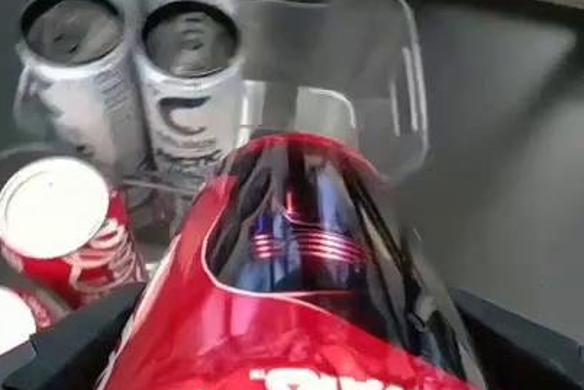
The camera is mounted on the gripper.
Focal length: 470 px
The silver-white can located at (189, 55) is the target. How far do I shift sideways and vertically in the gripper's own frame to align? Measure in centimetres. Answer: 3.9cm to the left and 5.7cm up
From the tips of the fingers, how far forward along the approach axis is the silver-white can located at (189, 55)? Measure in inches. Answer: ~6.4in
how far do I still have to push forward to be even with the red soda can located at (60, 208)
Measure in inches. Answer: ~5.0in
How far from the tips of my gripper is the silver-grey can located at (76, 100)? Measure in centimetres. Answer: ~19.5cm
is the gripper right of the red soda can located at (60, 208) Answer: yes
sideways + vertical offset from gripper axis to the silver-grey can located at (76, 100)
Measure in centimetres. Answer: 10.1cm to the left and 3.4cm up
